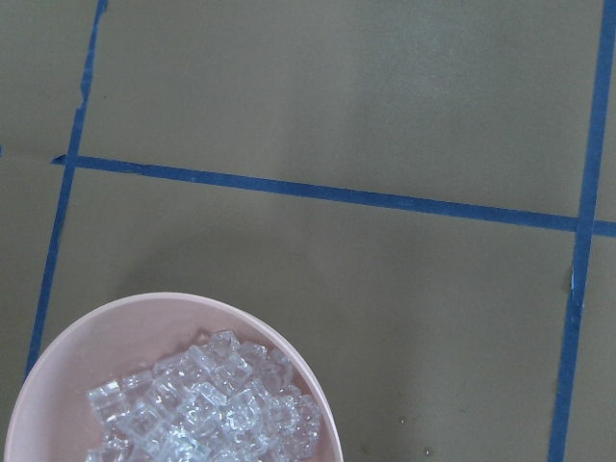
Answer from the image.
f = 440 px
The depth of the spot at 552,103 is 12.5 inches.
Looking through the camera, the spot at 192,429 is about 11.3 inches away.
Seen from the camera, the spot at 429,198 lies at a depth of 12.9 inches.
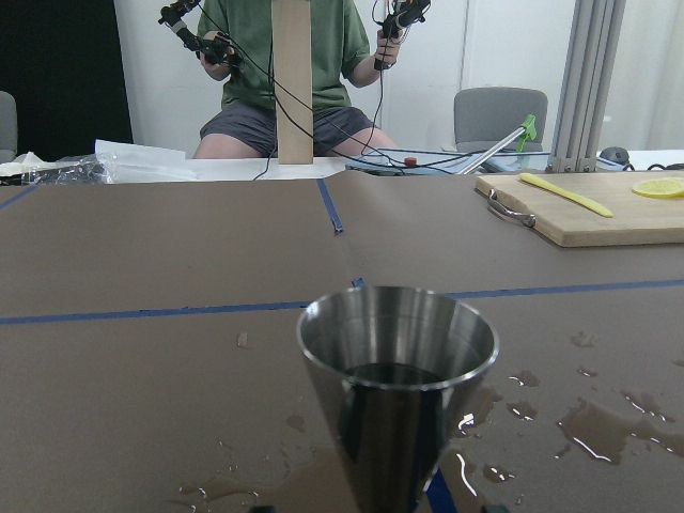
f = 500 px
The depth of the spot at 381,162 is 47.2 inches.
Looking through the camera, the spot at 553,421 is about 10.3 inches away.
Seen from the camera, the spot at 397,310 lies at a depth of 5.6 inches.
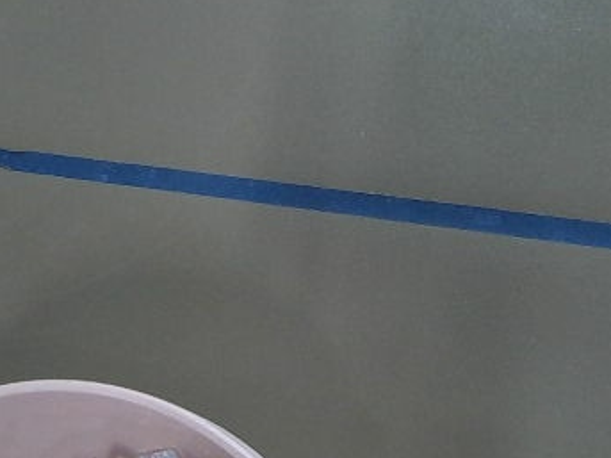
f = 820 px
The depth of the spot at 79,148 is 14.8 inches.
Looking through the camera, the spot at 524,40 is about 13.6 inches away.
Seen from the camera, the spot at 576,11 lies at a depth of 13.5 inches.
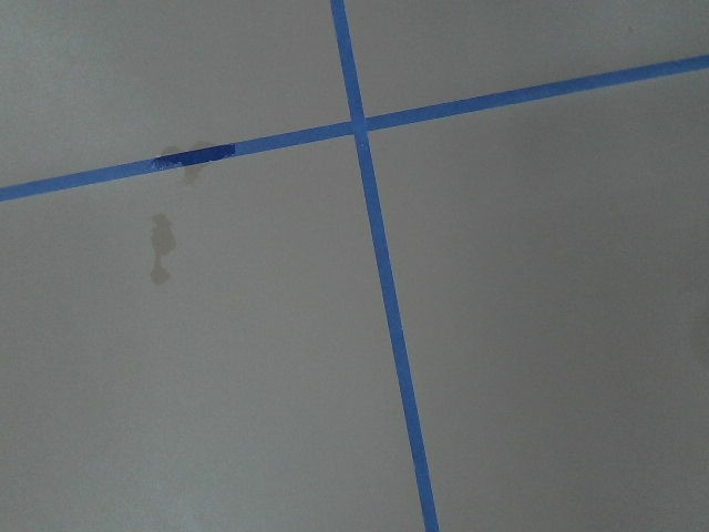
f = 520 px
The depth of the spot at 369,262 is 15.1 inches.
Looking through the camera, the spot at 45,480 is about 15.7 inches away.
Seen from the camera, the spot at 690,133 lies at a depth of 14.7 inches.
